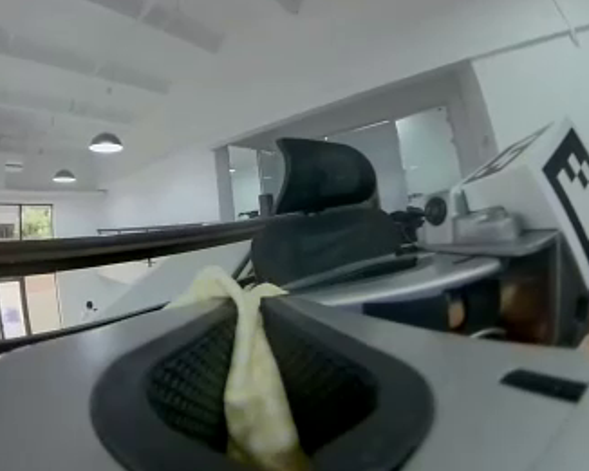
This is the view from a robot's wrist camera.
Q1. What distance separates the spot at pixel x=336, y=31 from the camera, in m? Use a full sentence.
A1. The camera is separated from the spot at pixel x=336, y=31 by 2.6 m.

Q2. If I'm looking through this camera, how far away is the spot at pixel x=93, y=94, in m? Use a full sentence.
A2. The spot at pixel x=93, y=94 is at a depth of 3.5 m.

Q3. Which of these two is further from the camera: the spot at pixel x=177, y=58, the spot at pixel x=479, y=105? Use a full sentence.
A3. Out of the spot at pixel x=177, y=58 and the spot at pixel x=479, y=105, the one further from the camera is the spot at pixel x=177, y=58.

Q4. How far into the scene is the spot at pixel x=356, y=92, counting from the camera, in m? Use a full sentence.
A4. The depth of the spot at pixel x=356, y=92 is 2.7 m.

